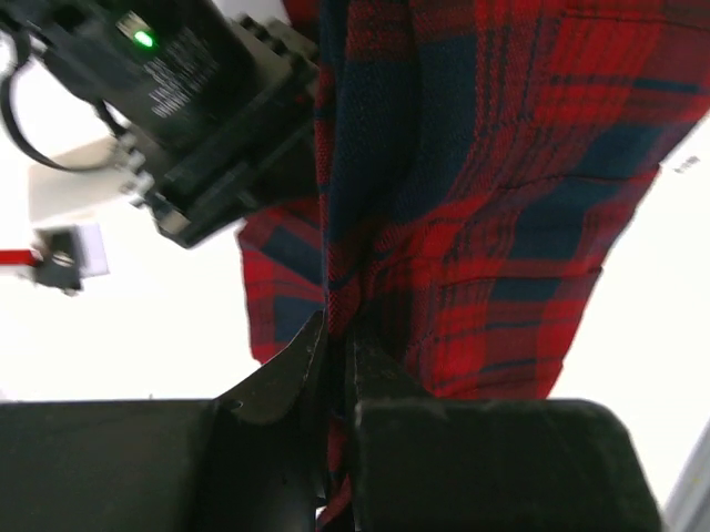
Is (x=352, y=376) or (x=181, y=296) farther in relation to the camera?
(x=181, y=296)

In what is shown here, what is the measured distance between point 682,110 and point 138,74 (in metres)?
0.231

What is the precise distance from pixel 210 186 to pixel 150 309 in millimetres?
255

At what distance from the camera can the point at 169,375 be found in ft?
1.426

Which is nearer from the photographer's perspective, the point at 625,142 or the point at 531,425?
the point at 531,425

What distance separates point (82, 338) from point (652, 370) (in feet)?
1.683

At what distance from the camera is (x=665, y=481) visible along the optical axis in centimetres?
35.4

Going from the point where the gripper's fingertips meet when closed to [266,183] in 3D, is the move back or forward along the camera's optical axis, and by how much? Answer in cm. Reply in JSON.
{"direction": "forward", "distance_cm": 4.0}

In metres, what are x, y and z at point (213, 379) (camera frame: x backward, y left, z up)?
(-0.419, 0.137, -0.109)

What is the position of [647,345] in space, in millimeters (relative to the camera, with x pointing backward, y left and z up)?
(-298, -204, -55)

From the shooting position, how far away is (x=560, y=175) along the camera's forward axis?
19.9 centimetres

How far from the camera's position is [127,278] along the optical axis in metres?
0.377

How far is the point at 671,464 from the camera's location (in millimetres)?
344

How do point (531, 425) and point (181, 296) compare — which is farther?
point (181, 296)

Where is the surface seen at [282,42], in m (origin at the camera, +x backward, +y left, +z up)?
(-0.183, 0.031, 0.095)

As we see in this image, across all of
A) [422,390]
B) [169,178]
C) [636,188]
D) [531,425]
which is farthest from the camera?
[636,188]

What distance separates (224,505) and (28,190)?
40.9 cm

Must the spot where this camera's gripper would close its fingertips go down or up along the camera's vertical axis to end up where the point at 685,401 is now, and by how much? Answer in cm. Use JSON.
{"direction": "down", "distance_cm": 8.4}

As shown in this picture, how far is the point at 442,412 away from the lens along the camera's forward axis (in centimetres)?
3.3

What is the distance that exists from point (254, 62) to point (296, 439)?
15.7 cm

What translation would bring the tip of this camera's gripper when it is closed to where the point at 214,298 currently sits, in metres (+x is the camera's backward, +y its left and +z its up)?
(-0.210, 0.111, -0.010)

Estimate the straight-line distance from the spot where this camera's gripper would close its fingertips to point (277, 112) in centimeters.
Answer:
8.4

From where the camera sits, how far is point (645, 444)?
1.118 feet

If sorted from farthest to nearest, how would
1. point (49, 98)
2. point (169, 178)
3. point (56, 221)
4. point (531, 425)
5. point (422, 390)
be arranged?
point (56, 221) → point (49, 98) → point (169, 178) → point (422, 390) → point (531, 425)

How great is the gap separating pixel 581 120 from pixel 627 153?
4.0 cm

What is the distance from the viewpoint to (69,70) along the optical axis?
5.75 inches

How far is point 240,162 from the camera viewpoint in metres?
0.177
